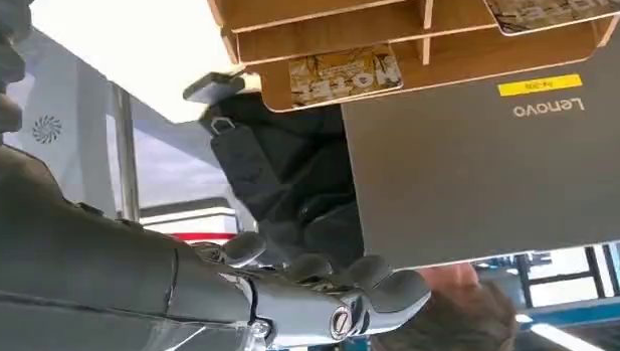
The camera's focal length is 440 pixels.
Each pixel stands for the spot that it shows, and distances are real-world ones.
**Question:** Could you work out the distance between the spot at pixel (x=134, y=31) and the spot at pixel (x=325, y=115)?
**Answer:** 32.7 cm

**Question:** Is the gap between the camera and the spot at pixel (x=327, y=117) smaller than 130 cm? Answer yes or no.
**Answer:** yes

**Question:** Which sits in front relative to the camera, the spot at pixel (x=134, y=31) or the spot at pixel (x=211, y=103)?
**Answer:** the spot at pixel (x=134, y=31)

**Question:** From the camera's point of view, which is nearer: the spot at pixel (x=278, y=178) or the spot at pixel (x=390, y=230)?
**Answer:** the spot at pixel (x=390, y=230)

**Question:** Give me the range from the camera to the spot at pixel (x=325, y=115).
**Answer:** 68.3 cm

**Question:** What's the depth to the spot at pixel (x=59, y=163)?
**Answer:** 136.4 cm

